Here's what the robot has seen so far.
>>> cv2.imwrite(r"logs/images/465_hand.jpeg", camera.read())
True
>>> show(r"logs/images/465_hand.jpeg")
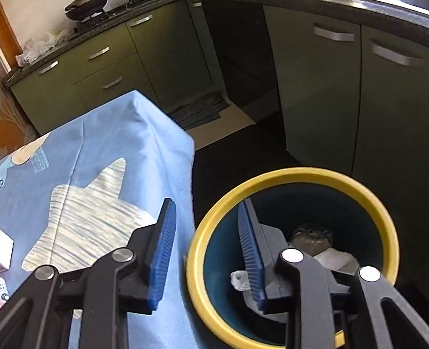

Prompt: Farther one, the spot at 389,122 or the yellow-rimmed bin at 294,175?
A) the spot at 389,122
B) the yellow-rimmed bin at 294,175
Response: A

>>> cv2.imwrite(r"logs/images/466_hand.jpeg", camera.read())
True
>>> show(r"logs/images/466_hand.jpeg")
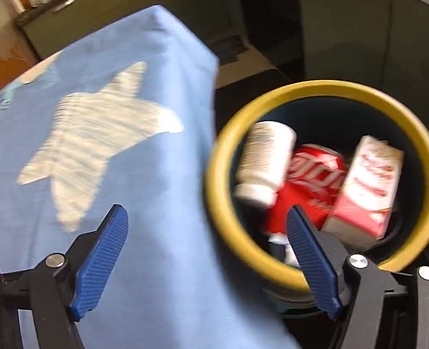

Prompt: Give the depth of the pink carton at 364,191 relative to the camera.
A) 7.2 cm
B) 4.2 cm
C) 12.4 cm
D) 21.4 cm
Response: D

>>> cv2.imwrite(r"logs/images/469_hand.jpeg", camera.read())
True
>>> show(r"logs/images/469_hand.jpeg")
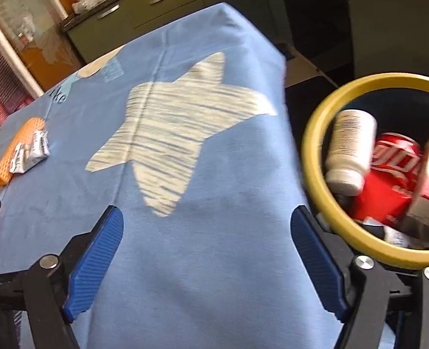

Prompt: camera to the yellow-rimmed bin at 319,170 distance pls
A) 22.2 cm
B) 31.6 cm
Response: A

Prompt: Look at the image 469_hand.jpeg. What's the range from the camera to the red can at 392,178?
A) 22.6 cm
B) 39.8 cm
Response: A

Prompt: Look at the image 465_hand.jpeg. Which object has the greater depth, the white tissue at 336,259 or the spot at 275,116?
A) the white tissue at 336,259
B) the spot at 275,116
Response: B

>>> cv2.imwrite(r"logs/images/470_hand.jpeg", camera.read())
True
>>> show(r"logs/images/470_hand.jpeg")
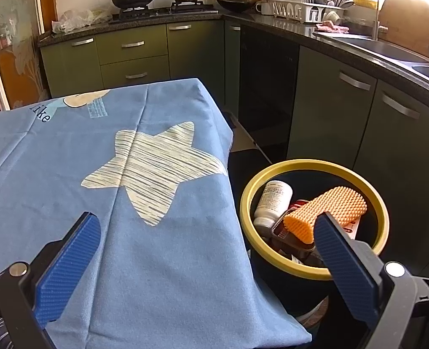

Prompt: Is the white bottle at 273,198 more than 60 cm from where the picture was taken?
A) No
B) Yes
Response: A

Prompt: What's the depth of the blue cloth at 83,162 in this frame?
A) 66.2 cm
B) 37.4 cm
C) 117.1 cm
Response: B

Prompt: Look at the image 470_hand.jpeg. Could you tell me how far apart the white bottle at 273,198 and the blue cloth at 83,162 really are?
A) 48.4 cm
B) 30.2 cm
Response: B

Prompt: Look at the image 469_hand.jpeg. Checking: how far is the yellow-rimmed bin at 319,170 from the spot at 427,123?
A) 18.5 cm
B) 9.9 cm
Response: A

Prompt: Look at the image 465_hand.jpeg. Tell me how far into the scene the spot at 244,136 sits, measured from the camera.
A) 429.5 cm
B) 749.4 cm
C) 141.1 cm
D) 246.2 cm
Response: C

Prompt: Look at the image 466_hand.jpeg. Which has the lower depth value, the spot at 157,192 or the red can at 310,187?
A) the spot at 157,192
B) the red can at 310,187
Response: A

